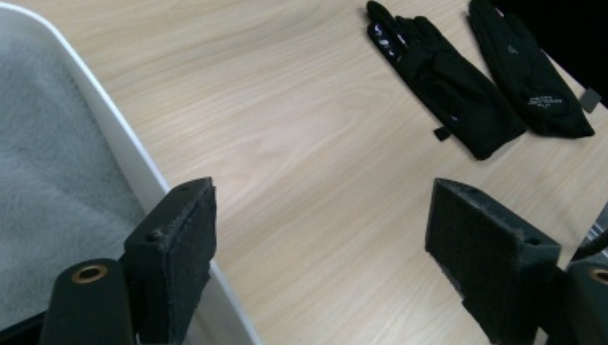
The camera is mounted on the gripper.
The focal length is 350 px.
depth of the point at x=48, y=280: 149 mm.
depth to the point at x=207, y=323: 167 mm.
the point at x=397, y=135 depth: 341 mm.
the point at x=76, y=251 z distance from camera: 157 mm.
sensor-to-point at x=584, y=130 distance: 403 mm.
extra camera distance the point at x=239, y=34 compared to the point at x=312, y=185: 52 mm.
